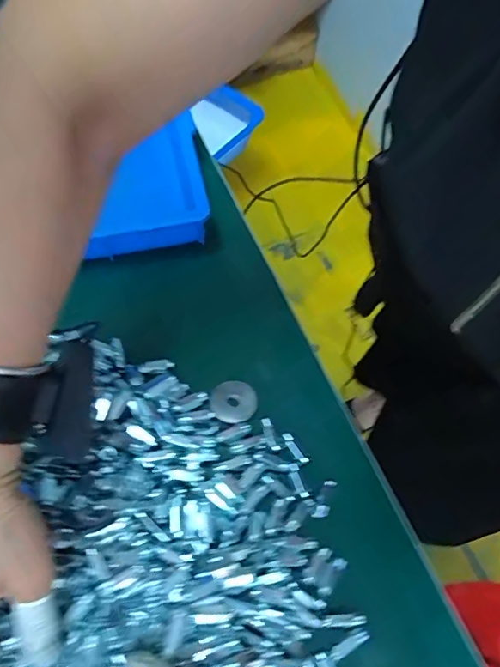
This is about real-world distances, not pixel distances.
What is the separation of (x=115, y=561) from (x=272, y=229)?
1.297m

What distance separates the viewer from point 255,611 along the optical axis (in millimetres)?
307

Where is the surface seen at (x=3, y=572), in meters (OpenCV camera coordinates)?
(-0.129, 0.126, 0.238)

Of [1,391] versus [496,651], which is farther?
[496,651]

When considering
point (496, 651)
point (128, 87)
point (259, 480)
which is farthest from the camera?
point (496, 651)

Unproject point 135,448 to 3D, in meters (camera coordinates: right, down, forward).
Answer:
(-0.086, 0.088, 0.355)

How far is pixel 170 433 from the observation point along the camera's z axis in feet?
1.219

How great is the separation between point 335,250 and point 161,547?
1.285m

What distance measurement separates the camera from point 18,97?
0.217 m

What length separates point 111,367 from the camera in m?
0.399

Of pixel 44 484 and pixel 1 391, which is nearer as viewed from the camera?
pixel 1 391

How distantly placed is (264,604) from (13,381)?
0.711ft

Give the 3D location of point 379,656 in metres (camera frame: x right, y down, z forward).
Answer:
(0.089, 0.227, 0.319)

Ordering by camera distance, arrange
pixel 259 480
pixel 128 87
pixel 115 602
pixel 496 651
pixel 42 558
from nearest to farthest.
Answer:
pixel 128 87
pixel 42 558
pixel 115 602
pixel 259 480
pixel 496 651

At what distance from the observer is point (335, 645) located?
31.4 cm

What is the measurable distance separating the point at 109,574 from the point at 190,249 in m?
0.296

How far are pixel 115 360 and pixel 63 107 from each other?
219 mm

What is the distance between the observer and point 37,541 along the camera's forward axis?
10.11 inches

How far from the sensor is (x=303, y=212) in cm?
152.1

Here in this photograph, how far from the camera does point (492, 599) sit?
94.4 centimetres

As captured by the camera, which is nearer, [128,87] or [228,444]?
[128,87]

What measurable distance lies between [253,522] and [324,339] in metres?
1.073

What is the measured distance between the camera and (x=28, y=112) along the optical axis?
0.216m
